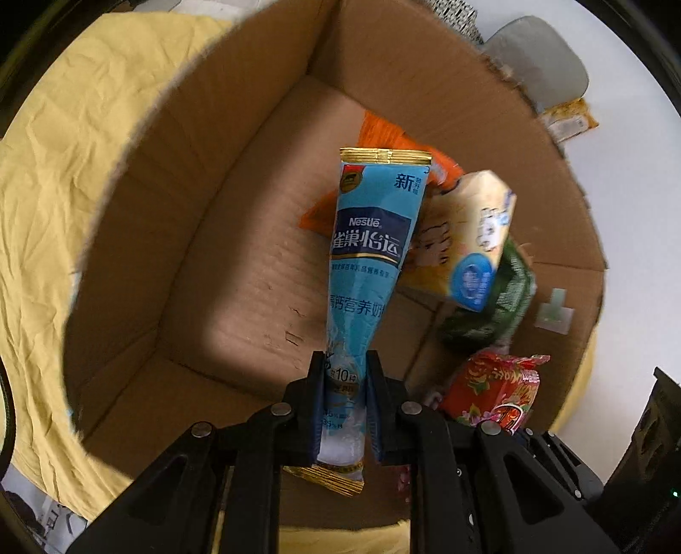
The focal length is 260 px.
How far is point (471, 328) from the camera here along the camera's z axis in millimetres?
194

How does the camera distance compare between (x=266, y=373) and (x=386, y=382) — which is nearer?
(x=386, y=382)

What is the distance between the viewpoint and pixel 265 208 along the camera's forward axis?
0.494 ft

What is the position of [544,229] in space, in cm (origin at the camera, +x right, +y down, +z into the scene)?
(21.8, -6.3, 21.7)

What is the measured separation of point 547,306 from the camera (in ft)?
0.730

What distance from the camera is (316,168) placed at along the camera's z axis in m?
0.158

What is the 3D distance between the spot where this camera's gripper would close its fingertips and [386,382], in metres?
0.042

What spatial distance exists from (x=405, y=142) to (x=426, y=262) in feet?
0.319

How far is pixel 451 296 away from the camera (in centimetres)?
15.7

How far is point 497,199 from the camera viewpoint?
139 millimetres

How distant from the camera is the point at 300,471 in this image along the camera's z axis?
10.1 centimetres

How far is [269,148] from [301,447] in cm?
15.9

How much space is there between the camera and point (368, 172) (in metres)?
0.093

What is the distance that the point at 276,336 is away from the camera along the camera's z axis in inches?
6.43

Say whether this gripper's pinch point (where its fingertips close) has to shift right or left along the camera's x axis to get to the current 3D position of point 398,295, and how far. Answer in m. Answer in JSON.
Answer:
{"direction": "right", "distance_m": 0.042}

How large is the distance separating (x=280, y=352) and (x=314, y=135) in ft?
0.478

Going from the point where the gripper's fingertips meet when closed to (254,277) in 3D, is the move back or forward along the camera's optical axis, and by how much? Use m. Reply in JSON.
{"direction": "forward", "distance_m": 0.023}

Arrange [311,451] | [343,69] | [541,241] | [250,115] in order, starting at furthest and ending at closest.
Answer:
[541,241] → [343,69] → [250,115] → [311,451]

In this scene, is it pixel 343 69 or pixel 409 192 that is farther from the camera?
pixel 343 69

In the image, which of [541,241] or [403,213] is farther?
[541,241]

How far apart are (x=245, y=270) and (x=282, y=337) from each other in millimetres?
49

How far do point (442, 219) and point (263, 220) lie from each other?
0.390 feet

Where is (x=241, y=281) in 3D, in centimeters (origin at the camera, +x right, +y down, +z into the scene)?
(-6.1, -0.4, 15.1)

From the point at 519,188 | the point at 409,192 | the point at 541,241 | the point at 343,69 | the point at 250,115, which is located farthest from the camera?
the point at 541,241

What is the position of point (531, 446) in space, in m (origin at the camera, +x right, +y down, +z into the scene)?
(0.079, 0.066, 0.072)

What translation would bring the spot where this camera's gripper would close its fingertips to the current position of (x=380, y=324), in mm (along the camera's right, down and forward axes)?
(29, -8, 61)

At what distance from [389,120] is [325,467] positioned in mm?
244
